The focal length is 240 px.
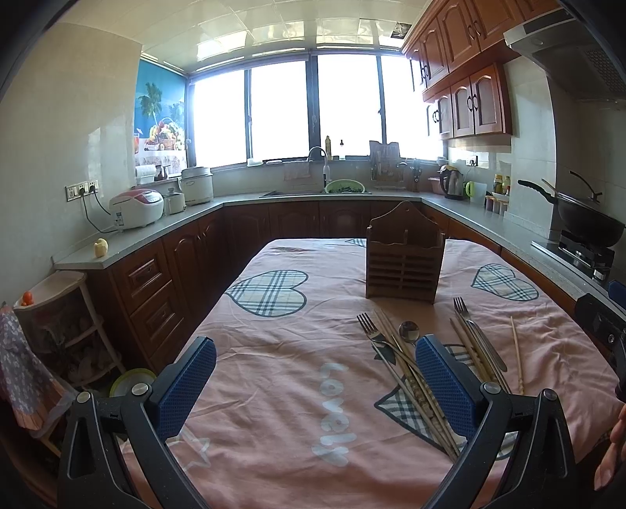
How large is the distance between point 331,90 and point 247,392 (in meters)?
2.502

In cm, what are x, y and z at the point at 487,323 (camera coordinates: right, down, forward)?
(31.9, 10.3, 35.8)

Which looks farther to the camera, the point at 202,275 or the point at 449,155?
the point at 449,155

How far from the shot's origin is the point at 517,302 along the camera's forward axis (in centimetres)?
40.1

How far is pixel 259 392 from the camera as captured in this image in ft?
0.904

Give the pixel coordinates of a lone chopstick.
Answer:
(518,354)

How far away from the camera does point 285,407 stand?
9.99 inches

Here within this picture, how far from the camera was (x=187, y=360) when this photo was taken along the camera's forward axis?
0.273 feet

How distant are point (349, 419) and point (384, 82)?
262.4cm

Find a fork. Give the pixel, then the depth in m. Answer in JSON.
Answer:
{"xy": [372, 333], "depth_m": 0.373}

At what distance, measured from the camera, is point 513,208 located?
3.015 ft

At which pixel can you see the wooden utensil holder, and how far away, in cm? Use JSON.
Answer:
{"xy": [405, 260], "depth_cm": 43.0}

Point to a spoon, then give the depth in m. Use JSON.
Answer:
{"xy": [409, 331], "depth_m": 0.350}

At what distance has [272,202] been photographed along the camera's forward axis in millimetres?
1627

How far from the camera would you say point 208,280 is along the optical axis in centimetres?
149.8

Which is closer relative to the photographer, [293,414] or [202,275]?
[293,414]

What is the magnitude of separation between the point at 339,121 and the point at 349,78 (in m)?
0.507

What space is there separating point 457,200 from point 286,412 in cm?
181.4

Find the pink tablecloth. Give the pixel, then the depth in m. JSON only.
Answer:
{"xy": [282, 352], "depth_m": 0.343}

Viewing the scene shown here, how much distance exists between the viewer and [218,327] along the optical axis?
39.2cm

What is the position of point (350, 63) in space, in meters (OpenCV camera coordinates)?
(0.341, -2.030, 1.741)

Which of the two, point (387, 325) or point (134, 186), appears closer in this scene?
point (387, 325)
